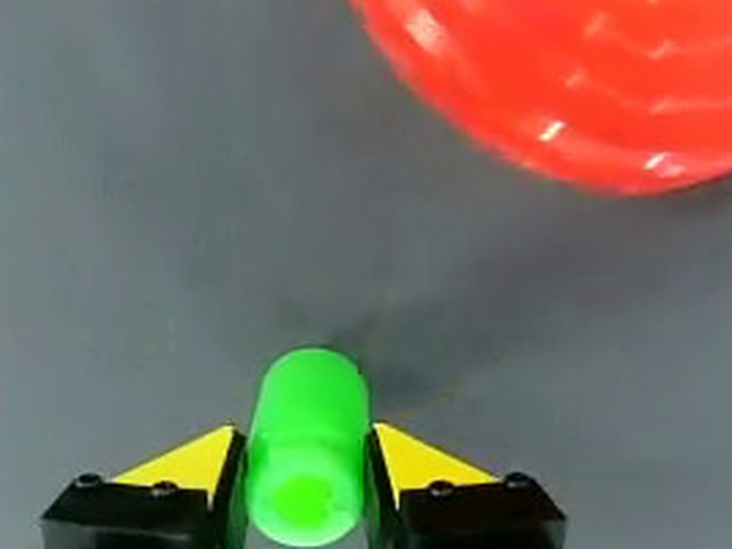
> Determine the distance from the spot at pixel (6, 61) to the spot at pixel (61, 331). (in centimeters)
The spot at pixel (6, 61) and the spot at pixel (61, 331) sit about 9.2 cm from each other.
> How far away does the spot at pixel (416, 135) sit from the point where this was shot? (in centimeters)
The distance between the camera and the spot at pixel (416, 135) comes out to 15.5 cm.
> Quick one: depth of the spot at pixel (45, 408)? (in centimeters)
Looking through the camera, the spot at pixel (45, 408) is about 17.0 cm away.
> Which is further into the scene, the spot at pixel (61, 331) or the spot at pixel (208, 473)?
Between the spot at pixel (61, 331) and the spot at pixel (208, 473), the one lying at greater depth is the spot at pixel (61, 331).
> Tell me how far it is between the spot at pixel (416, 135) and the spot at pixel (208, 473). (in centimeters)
The 3D distance between the spot at pixel (416, 135) and the spot at pixel (208, 473) comes to 10.3 cm.
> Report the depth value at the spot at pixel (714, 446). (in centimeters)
The spot at pixel (714, 446) is at a depth of 16.8 cm.
